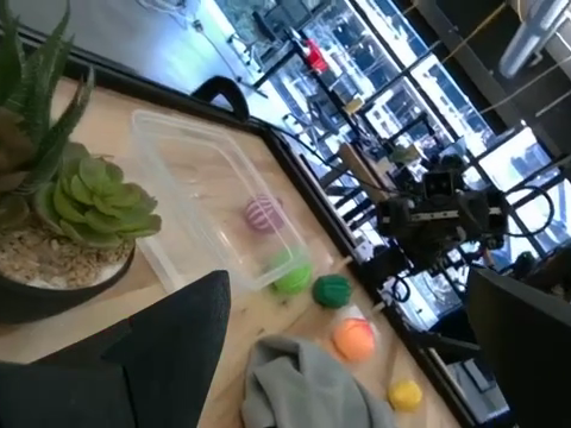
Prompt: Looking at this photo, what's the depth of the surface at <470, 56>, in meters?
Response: 3.705 meters

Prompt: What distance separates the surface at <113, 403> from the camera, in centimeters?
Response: 5.7 centimeters

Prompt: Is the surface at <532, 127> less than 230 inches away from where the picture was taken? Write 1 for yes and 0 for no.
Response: 1

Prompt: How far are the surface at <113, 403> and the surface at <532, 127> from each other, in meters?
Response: 4.389 meters

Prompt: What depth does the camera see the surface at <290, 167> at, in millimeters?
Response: 787 millimeters

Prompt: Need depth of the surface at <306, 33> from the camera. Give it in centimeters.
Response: 406.6 centimeters

